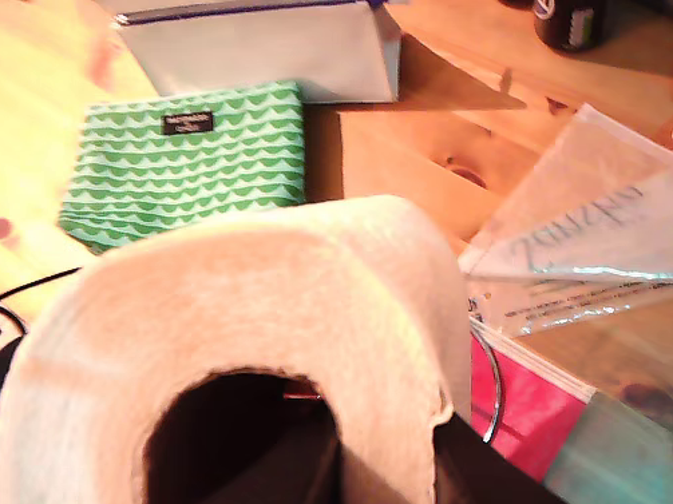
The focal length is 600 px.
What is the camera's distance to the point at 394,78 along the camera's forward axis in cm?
52.8

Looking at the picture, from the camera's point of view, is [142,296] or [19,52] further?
[19,52]

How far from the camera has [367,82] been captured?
0.523 m

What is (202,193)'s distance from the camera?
0.533 m

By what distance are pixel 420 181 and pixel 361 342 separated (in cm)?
41.9

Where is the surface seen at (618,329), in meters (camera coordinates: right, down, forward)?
(0.207, 0.057, 0.434)

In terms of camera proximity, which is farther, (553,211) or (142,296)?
(553,211)

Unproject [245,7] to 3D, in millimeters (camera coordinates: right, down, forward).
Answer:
(-68, -185, 472)

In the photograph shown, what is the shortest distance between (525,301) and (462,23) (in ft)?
0.847

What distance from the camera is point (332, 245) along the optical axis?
0.104 metres

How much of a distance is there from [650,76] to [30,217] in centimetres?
58.4

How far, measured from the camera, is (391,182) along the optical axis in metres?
0.521

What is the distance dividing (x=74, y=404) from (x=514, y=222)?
1.361 feet

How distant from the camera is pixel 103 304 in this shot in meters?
0.109

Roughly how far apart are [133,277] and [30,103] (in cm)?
65.2

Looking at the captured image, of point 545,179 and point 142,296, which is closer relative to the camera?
point 142,296

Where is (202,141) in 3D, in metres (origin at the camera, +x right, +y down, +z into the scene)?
(-0.119, -0.098, 0.552)

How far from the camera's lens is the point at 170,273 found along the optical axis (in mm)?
107

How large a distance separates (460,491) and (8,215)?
25.77 inches

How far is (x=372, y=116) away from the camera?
0.545 m

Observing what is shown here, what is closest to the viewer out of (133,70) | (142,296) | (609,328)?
(142,296)

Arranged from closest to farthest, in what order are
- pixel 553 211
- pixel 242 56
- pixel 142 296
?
pixel 142 296, pixel 553 211, pixel 242 56

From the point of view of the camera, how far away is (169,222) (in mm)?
541
